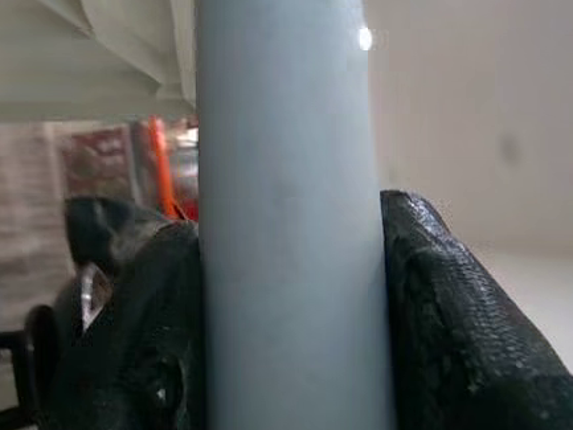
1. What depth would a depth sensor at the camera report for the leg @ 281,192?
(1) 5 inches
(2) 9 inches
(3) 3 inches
(3) 3 inches
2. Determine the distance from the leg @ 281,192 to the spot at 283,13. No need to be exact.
1 inch
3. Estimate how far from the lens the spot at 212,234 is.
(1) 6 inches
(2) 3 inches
(2) 3 inches
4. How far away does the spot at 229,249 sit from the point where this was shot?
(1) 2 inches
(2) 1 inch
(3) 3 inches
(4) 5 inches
(3) 3 inches
